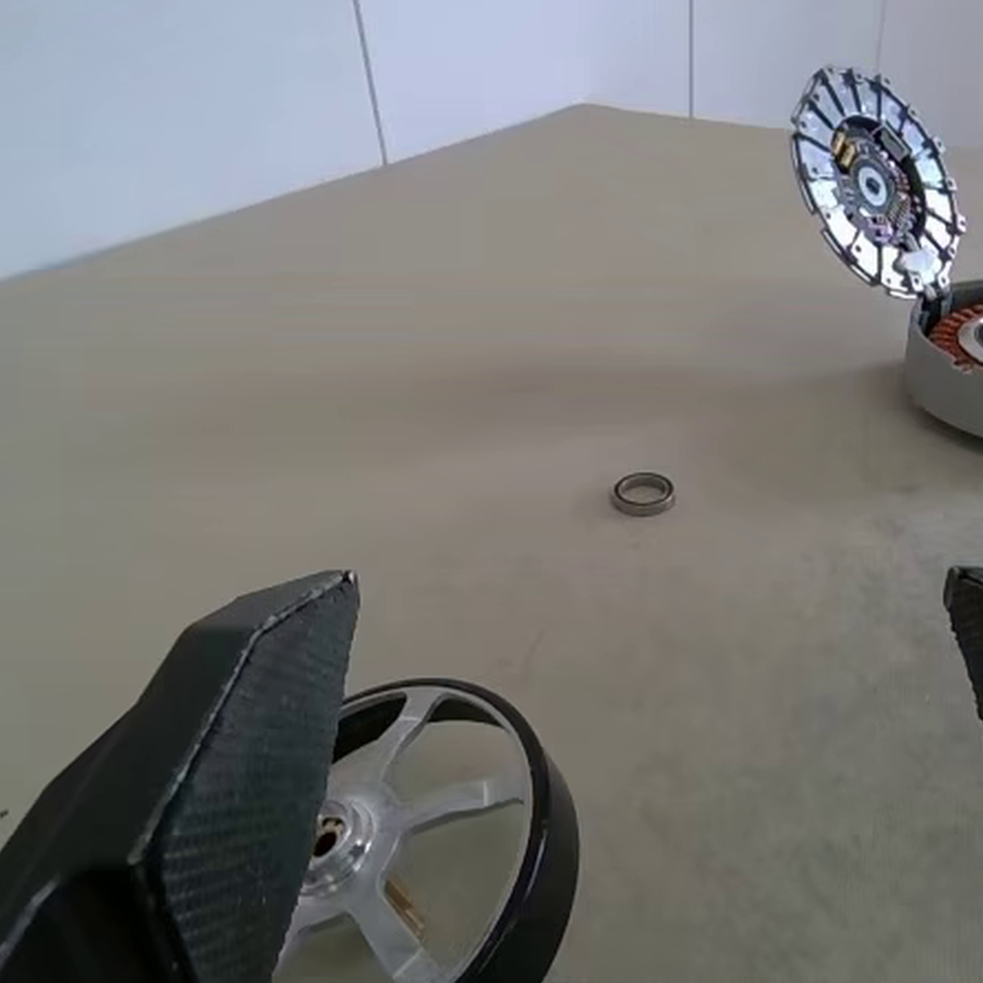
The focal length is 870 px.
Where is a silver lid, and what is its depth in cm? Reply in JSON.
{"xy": [875, 184], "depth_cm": 29.7}
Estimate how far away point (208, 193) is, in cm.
58.4
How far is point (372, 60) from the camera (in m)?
0.630
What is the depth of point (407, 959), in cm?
12.6
